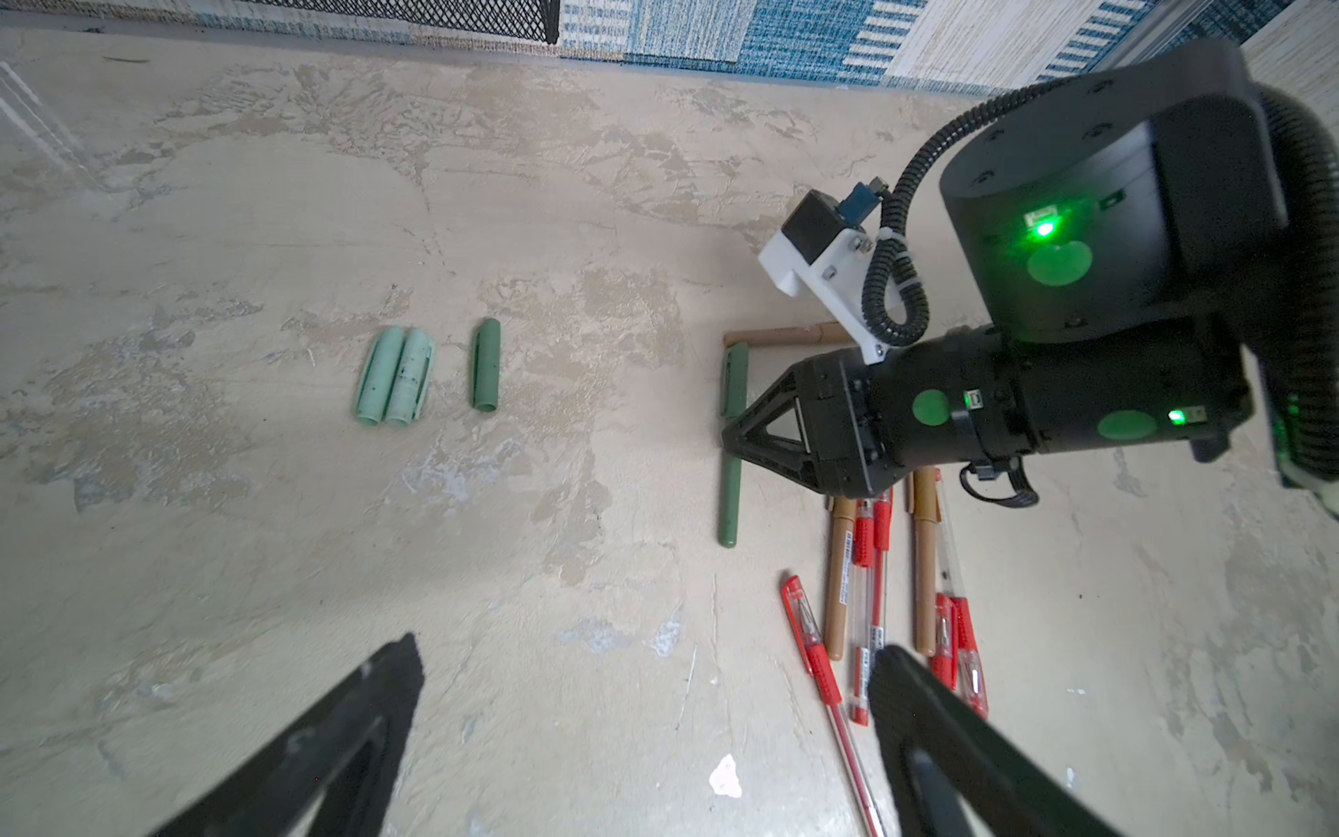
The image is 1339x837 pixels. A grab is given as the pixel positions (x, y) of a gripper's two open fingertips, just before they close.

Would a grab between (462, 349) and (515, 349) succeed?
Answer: Yes

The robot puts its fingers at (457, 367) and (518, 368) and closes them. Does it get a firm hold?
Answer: Yes

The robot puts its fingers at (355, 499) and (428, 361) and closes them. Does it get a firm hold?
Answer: No

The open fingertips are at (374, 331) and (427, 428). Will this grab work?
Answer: No

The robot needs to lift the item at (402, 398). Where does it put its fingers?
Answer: [[360, 451], [433, 318]]

